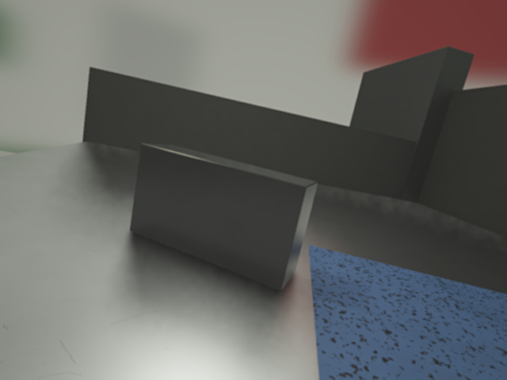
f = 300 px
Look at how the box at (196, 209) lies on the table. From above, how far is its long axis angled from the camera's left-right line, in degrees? ~23 degrees
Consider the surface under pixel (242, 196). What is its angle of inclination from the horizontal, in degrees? ~90 degrees
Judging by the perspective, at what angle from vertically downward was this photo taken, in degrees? ~79 degrees
